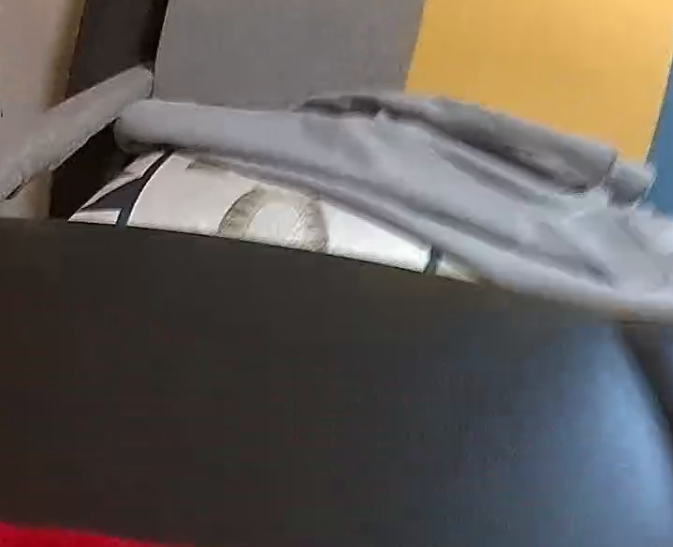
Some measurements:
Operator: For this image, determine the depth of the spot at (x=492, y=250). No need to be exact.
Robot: 0.59m
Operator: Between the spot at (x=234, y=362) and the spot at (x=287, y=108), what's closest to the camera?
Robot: the spot at (x=234, y=362)
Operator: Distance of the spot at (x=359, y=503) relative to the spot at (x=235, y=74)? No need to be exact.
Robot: 0.75m
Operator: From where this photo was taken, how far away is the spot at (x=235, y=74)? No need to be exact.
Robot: 0.82m
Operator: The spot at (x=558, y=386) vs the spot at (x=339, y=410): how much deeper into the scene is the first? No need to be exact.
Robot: 0.04m
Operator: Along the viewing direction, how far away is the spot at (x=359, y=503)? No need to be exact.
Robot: 0.20m
